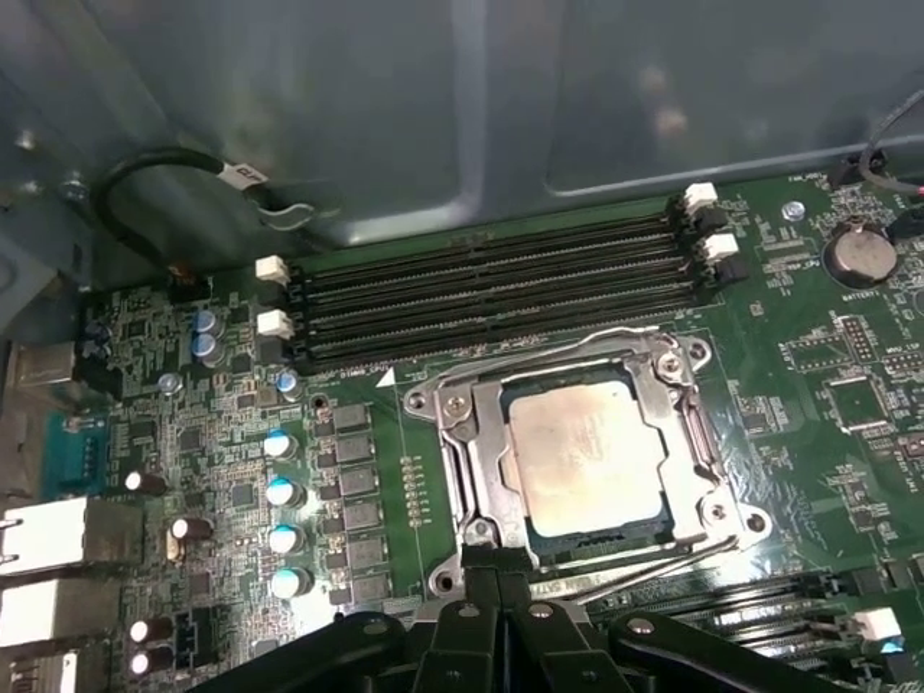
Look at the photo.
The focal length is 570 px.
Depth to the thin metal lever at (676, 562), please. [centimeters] That's 16.7 centimeters.
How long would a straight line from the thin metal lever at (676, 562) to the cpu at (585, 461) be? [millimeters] Roughly 39 millimeters in a straight line.
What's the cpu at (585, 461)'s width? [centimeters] Best guess: 4.5 centimeters.
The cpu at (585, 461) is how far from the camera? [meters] That's 0.173 meters.
